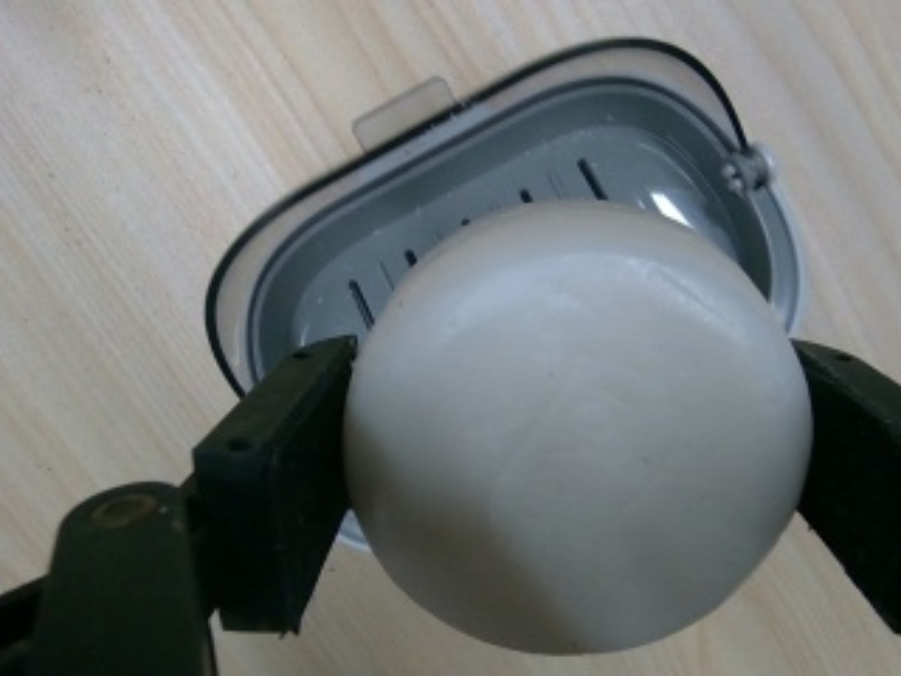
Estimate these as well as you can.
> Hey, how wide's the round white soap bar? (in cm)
6.4 cm
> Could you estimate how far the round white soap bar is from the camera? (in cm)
7.7 cm
